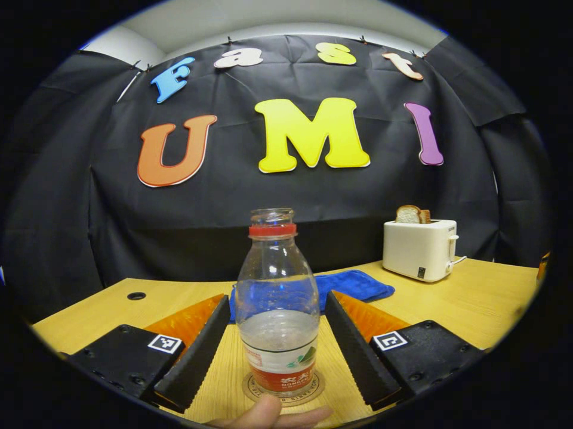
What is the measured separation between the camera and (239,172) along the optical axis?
514 millimetres

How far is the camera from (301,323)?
0.355ft

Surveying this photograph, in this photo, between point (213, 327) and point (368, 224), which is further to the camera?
point (368, 224)

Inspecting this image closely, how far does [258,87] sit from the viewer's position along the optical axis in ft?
1.75

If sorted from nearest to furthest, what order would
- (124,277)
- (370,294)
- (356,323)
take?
(356,323) < (370,294) < (124,277)

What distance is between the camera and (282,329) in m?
0.10

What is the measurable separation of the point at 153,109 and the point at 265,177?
0.58m

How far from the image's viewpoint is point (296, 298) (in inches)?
4.38

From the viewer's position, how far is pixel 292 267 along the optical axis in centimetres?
11.7

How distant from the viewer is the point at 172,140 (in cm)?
49.5

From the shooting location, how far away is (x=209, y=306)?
0.385 ft

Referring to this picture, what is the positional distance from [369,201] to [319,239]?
20.2 cm

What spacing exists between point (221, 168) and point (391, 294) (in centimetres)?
56.9

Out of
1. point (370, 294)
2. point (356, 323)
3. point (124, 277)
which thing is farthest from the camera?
point (124, 277)

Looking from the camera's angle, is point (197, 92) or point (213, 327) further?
point (197, 92)

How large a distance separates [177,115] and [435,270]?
943 millimetres

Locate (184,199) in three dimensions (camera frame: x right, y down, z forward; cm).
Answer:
(-29.1, -4.8, 48.5)

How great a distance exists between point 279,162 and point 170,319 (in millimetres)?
501

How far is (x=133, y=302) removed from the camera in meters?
0.29

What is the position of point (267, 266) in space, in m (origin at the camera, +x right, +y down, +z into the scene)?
(-0.012, 0.037, 0.115)

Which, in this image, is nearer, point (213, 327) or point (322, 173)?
point (213, 327)

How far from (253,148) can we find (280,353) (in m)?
0.55

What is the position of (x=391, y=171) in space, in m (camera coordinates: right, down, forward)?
(0.343, -0.160, 0.533)
